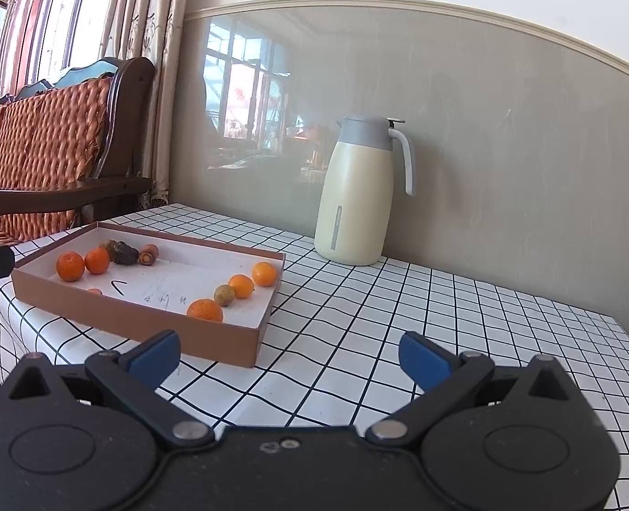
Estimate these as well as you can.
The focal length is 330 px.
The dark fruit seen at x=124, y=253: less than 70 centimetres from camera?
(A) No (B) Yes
(B)
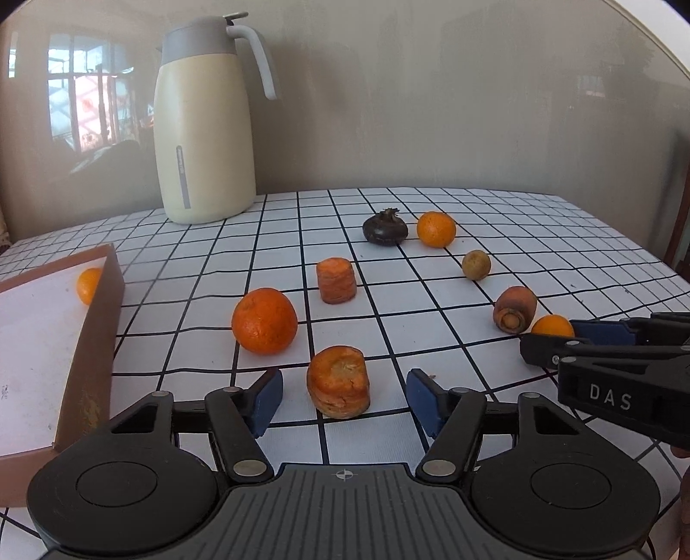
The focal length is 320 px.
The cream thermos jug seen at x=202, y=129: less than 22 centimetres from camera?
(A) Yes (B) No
(B)
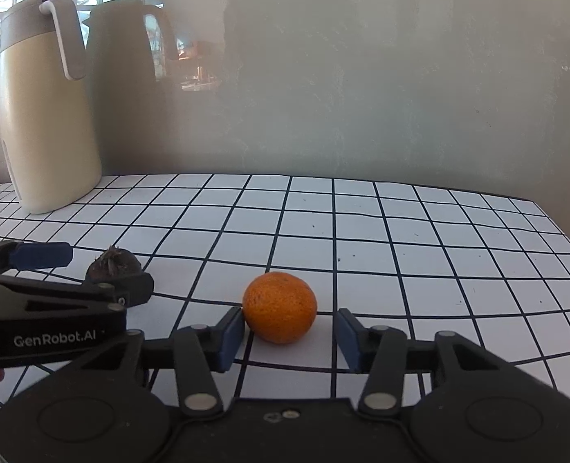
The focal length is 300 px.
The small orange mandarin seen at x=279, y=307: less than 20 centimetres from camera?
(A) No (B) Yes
(B)
